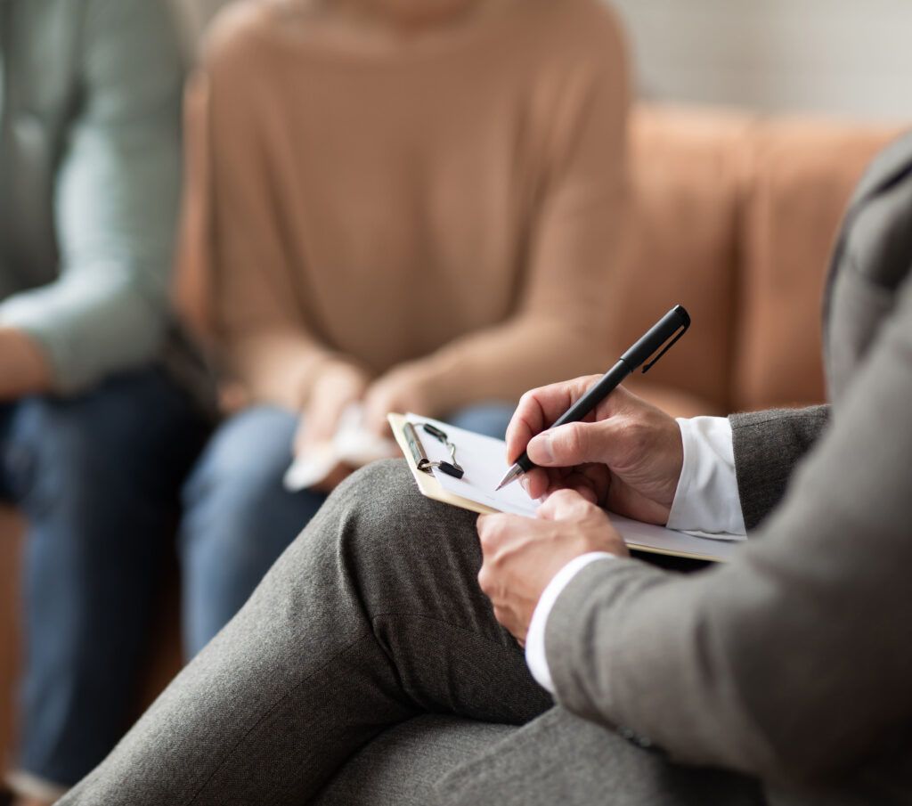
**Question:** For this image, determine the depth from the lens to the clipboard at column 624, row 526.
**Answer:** The camera is 115.2 cm from the clipboard at column 624, row 526.

